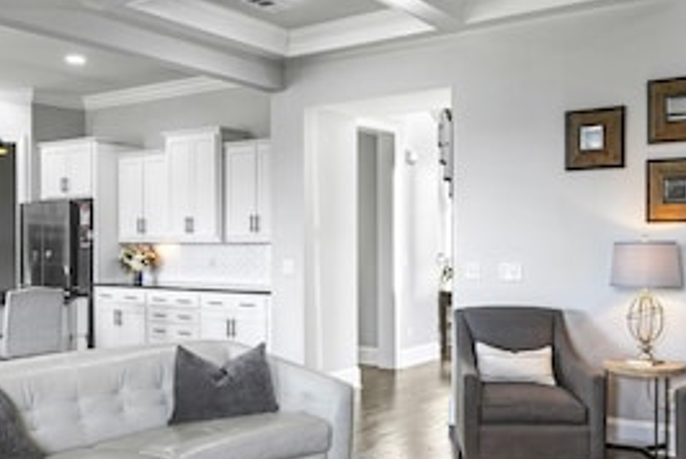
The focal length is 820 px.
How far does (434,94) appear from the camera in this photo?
6.14 m

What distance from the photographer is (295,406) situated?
4119mm

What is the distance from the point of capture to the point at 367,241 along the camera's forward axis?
8.68 m

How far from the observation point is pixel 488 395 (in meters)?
4.47

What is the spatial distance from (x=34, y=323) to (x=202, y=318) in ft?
6.62

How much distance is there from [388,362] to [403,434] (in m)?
2.97

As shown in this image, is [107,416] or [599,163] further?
[599,163]

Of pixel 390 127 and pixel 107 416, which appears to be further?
pixel 390 127

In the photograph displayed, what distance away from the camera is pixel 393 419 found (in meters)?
6.08

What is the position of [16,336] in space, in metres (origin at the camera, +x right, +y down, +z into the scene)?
(-2.21, 0.74, 5.57)

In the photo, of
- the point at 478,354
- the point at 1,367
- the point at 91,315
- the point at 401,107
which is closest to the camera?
the point at 1,367

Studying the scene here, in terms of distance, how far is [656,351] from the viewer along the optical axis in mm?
4943

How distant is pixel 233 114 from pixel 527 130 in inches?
134

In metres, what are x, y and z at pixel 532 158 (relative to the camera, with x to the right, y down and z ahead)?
(1.28, -0.46, 5.50)

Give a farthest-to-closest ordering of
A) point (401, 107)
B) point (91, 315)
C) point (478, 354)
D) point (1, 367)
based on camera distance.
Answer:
1. point (91, 315)
2. point (401, 107)
3. point (478, 354)
4. point (1, 367)

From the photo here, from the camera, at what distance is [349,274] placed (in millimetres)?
7360

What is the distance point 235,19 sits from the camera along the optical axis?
236 inches

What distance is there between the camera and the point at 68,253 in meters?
8.27

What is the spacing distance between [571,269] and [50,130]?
6.15m

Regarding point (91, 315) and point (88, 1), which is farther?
point (91, 315)

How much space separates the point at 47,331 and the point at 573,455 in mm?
3686

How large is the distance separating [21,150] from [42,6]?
4136mm

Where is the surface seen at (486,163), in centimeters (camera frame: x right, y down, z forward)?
(100, -44, 571)
